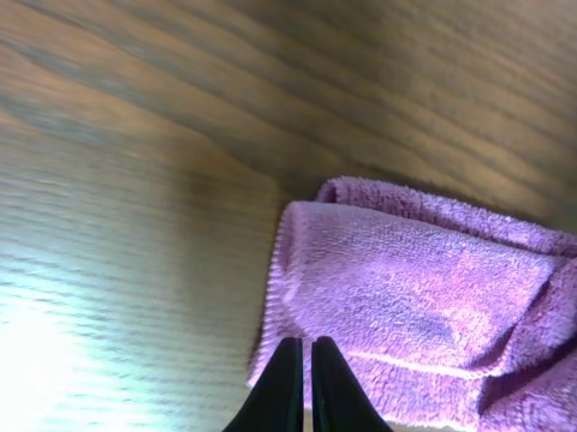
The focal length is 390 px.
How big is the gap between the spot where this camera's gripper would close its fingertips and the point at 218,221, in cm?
6.9

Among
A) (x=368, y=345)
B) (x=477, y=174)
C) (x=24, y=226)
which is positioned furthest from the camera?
(x=477, y=174)

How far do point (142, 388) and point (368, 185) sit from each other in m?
0.118

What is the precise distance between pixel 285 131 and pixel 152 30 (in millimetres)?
59

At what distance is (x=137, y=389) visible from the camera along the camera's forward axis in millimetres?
145

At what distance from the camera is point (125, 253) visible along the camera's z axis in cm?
14.0

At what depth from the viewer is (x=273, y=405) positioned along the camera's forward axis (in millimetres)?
63

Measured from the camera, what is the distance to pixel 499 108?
0.183 meters

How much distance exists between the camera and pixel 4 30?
0.410 feet

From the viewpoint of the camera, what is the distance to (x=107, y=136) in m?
0.136

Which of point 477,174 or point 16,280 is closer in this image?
point 16,280

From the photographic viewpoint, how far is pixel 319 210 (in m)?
0.153

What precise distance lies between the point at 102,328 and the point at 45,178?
0.181 ft

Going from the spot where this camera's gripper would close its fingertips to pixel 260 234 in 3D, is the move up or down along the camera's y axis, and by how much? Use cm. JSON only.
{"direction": "up", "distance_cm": 2.7}

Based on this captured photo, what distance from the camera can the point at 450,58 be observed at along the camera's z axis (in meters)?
0.173

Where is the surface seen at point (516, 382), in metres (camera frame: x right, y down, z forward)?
(0.108, 0.079, 0.180)

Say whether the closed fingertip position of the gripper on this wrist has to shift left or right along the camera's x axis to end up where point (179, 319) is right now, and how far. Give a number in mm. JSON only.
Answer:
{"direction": "left", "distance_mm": 43}

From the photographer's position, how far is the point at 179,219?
0.145 metres

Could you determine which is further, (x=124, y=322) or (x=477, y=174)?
(x=477, y=174)

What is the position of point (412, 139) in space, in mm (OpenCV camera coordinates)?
(55, -34, 171)

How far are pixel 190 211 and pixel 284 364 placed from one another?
8.3 cm

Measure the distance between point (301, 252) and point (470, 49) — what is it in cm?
12.3

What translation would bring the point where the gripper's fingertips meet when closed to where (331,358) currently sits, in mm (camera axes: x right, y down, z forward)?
(6, -5, -18)

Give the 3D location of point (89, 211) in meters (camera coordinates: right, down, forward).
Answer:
(-0.068, -0.001, 0.136)

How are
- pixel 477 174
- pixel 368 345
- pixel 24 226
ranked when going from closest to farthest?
pixel 24 226 → pixel 368 345 → pixel 477 174

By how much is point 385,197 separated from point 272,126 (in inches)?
2.20

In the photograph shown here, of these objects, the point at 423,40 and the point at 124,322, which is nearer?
the point at 124,322
